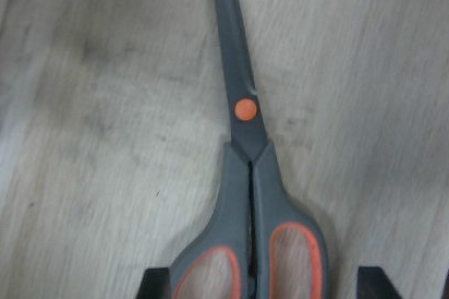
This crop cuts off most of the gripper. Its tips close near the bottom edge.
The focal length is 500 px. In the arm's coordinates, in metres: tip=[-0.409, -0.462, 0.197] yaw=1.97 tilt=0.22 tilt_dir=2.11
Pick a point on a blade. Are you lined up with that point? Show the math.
Blade: pixel (250, 138)
Spot straight below the gripper: (216, 227)
Gap right in the picture ≈ 0.017 m
Gap up in the picture ≈ 0.041 m
Picture right, in the arm's axes = (cos(yaw), sin(yaw)) = (cos(1.97), sin(1.97)) = (-0.389, 0.921)
Picture up, in the arm's axes = (-sin(yaw), cos(yaw)) = (-0.921, -0.389)
Move = gap right × picture right + gap up × picture up = 0.017 × (-0.389, 0.921) + 0.041 × (-0.921, -0.389) = (-0.044, 0.000) m
Goal = tip + move = (-0.409, -0.462) + (-0.044, 0.000) = (-0.453, -0.462) m
Distance to move = √((-0.044)² + 0.000²) = 0.044 m
Lined up (within 0.02 m)? 0.044 ≥ 0.02, so no
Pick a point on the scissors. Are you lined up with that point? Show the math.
Scissors: pixel (255, 208)
Spot straight below the gripper: (216, 227)
Gap right in the picture ≈ 0.019 m
Gap up in the picture ≈ 0.008 m
Picture right, in the arm's axes = (cos(yaw), sin(yaw)) = (cos(1.97), sin(1.97)) = (-0.389, 0.921)
Picture up, in the arm's axes = (-sin(yaw), cos(yaw)) = (-0.921, -0.389)
Move = gap right × picture right + gap up × picture up = 0.019 × (-0.389, 0.921) + 0.008 × (-0.921, -0.389) = (-0.015, 0.014) m
Goal = tip + move = (-0.409, -0.462) + (-0.015, 0.014) = (-0.424, -0.448) m
Distance to move = √((-0.015)² + 0.014²) = 0.021 m
Lined up (within 0.02 m)? 0.021 ≥ 0.02, so no
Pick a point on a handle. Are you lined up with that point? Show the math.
Handle: pixel (277, 216)
Spot straight below the gripper: (216, 227)
Gap right in the picture ≈ 0.028 m
Gap up in the picture ≈ 0.004 m
Picture right, in the arm's axes = (cos(yaw), sin(yaw)) = (cos(1.97), sin(1.97)) = (-0.389, 0.921)
Picture up, in the arm's axes = (-sin(yaw), cos(yaw)) = (-0.921, -0.389)
Move = gap right × picture right + gap up × picture up = 0.028 × (-0.389, 0.921) + 0.004 × (-0.921, -0.389) = (-0.015, 0.024) m
Goal = tip + move = (-0.409, -0.462) + (-0.015, 0.024) = (-0.424, -0.438) m
Distance to move = √((-0.015)² + 0.024²) = 0.028 m
Lined up (within 0.02 m)? 0.028 ≥ 0.02, so no
